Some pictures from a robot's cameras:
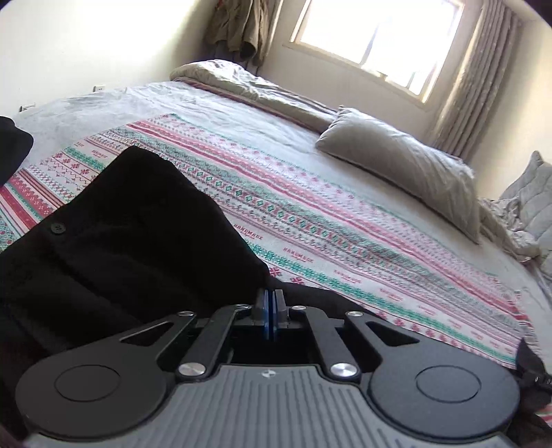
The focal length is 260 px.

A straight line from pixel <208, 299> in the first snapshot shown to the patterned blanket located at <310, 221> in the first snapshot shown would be 9 inches long.
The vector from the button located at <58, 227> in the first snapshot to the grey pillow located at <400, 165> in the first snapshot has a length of 32 inches.
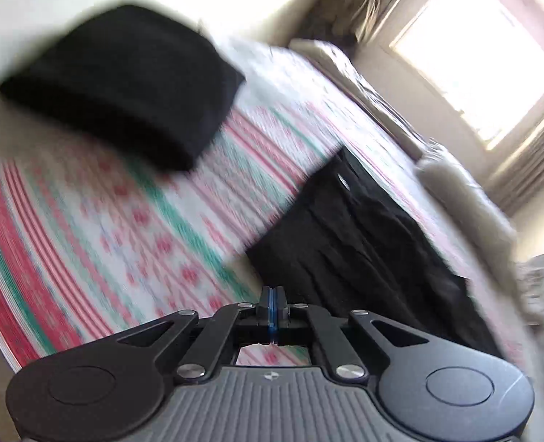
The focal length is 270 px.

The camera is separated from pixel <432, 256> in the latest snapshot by 17 inches.
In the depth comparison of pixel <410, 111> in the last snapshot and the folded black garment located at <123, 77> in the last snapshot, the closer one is the folded black garment located at <123, 77> in the last snapshot.
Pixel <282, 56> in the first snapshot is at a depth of 75 inches.
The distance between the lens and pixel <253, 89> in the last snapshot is 16 inches.
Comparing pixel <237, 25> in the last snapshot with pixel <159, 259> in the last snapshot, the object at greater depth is pixel <237, 25> in the last snapshot.
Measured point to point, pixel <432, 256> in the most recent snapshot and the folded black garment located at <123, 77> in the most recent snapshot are 20 inches apart.
